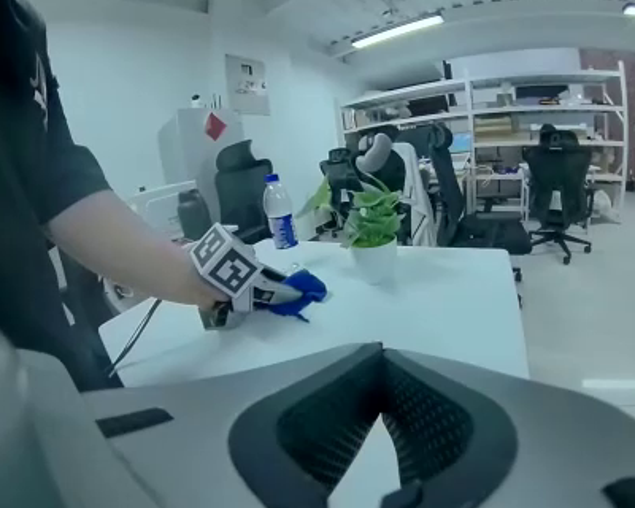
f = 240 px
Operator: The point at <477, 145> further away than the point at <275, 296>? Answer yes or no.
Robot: yes
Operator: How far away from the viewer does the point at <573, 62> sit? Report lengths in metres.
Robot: The depth is 1.815 meters.
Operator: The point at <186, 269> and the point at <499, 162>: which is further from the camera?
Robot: The point at <499, 162> is more distant.
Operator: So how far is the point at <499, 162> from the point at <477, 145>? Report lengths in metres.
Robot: roughly 0.501 meters
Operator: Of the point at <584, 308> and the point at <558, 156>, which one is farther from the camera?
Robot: The point at <558, 156> is the farther one.
